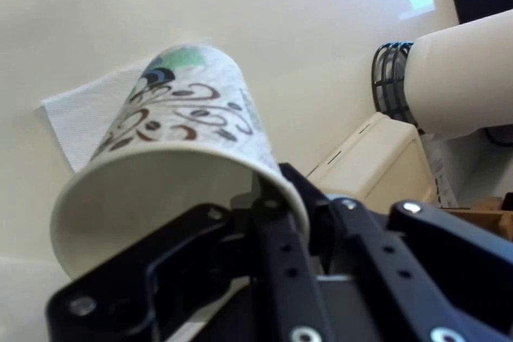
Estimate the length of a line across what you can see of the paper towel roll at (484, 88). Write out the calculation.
Real span ~ 14.4 cm
Opposite edges: (471, 22), (492, 125)
Apparent span = sqrt((492 - 471)**2 + (125 - 22)**2) = 105 px
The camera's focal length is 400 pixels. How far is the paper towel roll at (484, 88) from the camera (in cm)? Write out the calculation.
Distance = focal length * real span / apparent span = 400 * 14.4 / 105 = 54.9 cm
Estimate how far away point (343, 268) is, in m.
0.10
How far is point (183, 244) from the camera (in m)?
0.11
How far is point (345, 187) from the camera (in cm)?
44.3
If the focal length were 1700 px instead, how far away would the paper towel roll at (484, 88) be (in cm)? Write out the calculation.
Distance = focal length * real span / apparent span = 1700 * 14.4 / 105 = 233.1 cm
